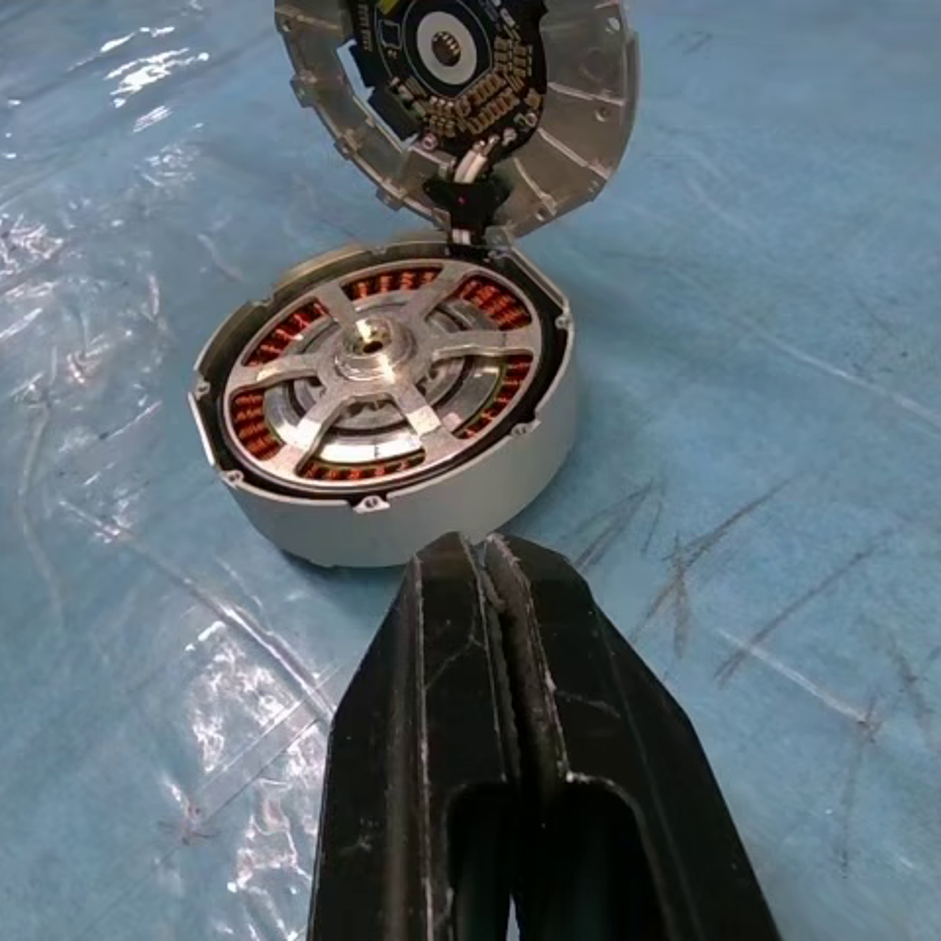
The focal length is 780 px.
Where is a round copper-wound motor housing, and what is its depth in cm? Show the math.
Location: (385, 406)
Edge pixels: (212, 461), (571, 338)
Apparent span = √((571 − 212)² + (461 − 338)²) = 379 px
Physical span ≈ 8.7 cm
Depth = focal length × physical span ÷ apparent span = 780 × 8.7 ÷ 379 = 17.9 cm
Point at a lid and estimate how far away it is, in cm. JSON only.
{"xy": [498, 106], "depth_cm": 17.2}
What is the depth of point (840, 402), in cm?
18.4
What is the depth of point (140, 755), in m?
0.175
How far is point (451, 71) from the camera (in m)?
0.173
